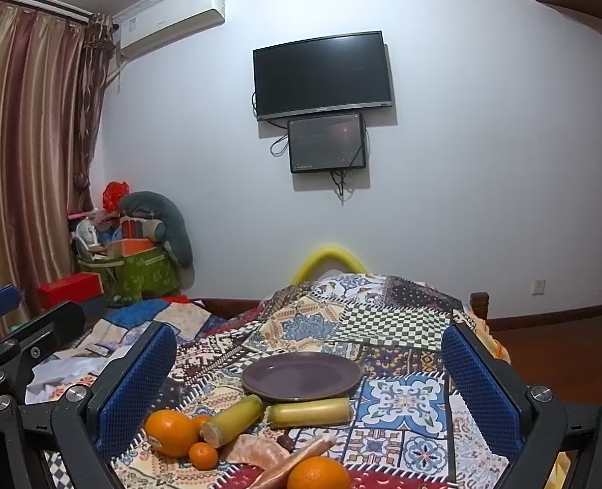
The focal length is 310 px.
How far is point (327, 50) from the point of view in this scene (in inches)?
56.71

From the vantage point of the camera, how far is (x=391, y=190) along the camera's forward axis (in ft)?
5.156

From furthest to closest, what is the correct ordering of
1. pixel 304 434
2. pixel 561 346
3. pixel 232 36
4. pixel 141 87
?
pixel 141 87 → pixel 232 36 → pixel 561 346 → pixel 304 434

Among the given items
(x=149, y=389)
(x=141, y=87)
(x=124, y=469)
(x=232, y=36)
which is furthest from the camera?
(x=141, y=87)

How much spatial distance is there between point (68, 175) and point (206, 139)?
3.351 feet

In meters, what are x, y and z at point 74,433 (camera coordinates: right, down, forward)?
(-0.054, 0.045, 0.050)

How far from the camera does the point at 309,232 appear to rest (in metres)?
1.728

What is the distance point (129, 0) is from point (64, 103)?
939 mm

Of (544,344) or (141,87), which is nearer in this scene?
(544,344)

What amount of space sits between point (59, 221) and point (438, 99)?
232.1 centimetres

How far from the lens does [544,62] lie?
115.9 centimetres

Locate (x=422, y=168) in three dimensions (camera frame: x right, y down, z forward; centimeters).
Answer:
(62.3, -39.1, 150.6)

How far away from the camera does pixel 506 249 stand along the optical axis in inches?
57.80

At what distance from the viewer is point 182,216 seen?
74.86 inches

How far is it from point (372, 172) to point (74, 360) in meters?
1.545

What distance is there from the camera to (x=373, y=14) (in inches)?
54.14

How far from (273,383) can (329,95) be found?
1.427 metres

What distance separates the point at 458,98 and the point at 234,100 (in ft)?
4.124

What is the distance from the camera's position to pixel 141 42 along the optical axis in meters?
1.670

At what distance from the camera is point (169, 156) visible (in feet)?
6.082

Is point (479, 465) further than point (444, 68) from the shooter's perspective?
No

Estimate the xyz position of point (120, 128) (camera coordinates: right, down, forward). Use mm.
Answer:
(-1326, -843, 1922)
